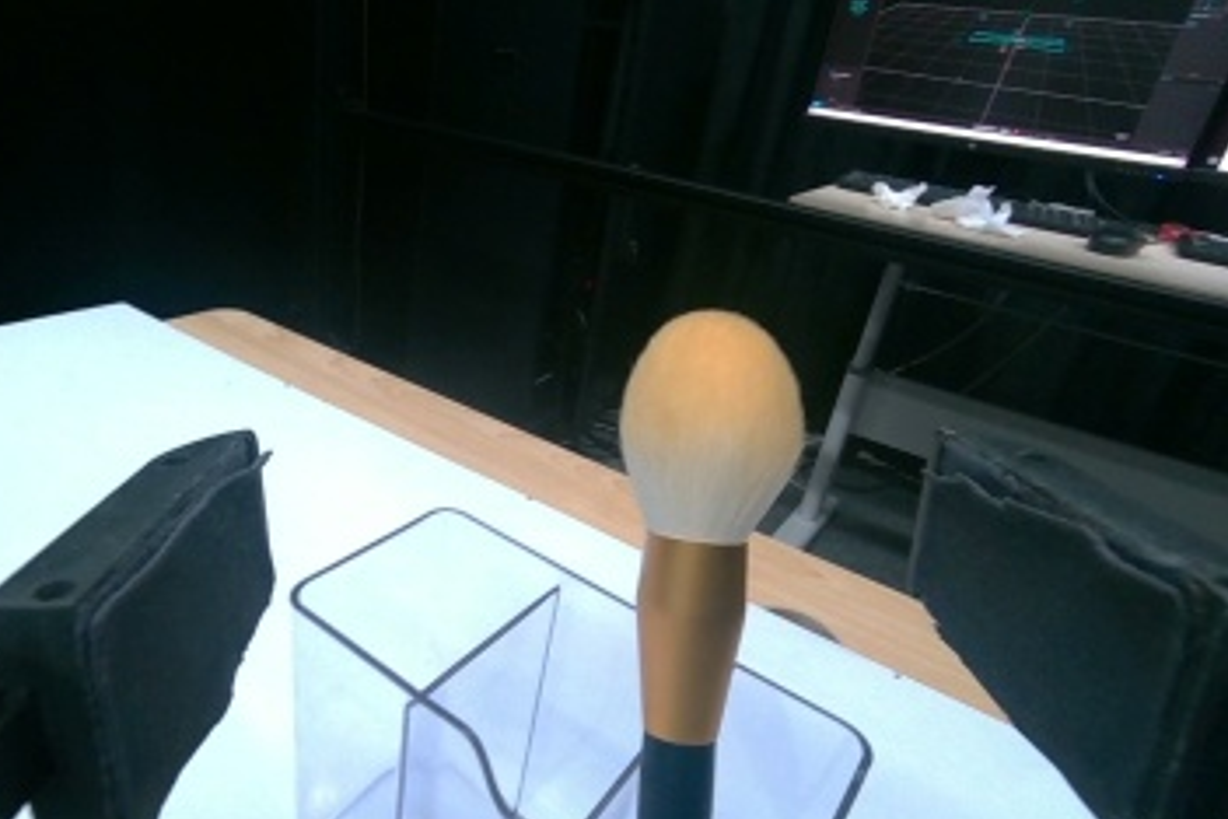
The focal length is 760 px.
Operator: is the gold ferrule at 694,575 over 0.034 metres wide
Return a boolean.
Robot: false
